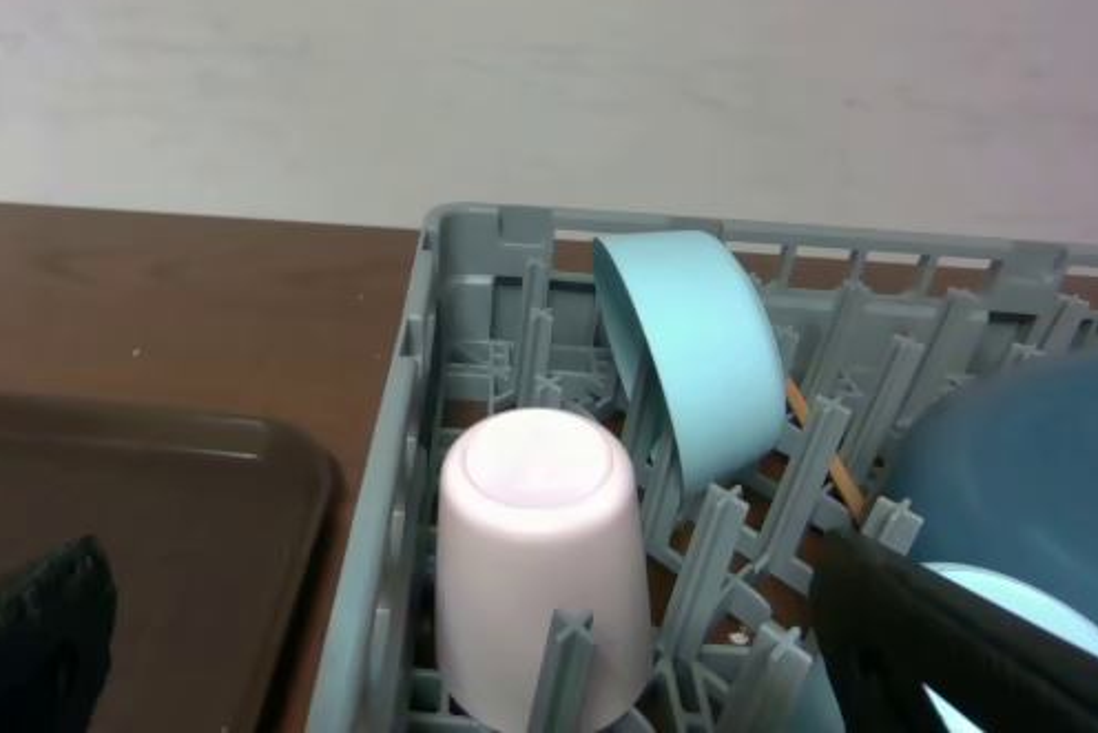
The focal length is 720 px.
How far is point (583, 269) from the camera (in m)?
0.422
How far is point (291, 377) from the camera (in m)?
0.426
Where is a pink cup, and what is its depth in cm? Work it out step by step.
Position in the image: (545, 556)
Endpoints: (437, 570), (645, 570)
Apparent size = 645 - 437 = 208 px
Real size ≈ 6.1 cm
Distance = focal length × real size / apparent size = 720 × 6.1 / 208 = 21.1 cm
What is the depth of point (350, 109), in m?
0.574
